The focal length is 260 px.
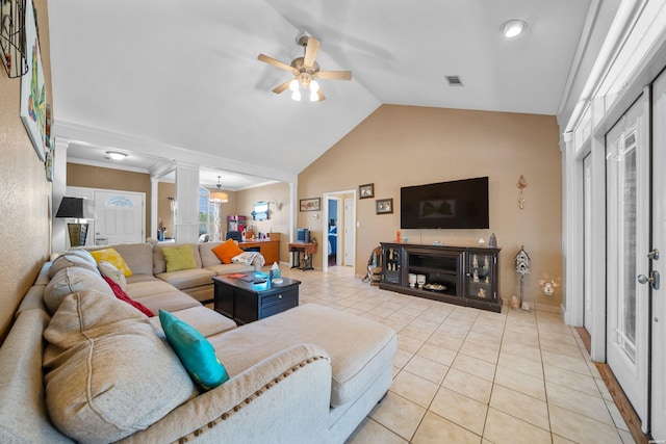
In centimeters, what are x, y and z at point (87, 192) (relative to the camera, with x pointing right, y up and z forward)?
(-495, 59, 523)

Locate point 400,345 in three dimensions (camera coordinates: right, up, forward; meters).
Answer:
(0.62, -1.15, 2.41)

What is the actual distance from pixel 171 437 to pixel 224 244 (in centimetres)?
399

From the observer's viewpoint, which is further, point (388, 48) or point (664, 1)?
point (388, 48)

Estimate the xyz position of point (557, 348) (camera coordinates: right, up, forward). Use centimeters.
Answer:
(203, -115, 234)

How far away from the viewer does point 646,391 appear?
1385 mm

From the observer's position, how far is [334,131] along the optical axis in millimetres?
5285

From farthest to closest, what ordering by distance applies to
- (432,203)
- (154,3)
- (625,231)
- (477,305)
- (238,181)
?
(238,181) → (432,203) → (477,305) → (154,3) → (625,231)

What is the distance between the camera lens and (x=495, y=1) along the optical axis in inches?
70.6

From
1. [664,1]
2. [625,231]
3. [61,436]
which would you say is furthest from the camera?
[625,231]

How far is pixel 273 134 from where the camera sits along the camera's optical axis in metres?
4.77

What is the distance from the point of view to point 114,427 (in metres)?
0.59

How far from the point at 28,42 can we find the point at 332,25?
2450mm

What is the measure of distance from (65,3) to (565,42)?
4.10 m

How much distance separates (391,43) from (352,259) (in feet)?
16.6

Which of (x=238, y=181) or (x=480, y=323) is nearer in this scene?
(x=480, y=323)

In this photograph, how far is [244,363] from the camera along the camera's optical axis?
121 cm

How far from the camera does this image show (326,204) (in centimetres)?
602

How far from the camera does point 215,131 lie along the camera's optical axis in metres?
4.23

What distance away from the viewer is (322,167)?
6023 mm

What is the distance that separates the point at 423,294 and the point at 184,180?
4412mm

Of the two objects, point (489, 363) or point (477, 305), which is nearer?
point (489, 363)

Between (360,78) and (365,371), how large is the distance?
12.8 ft
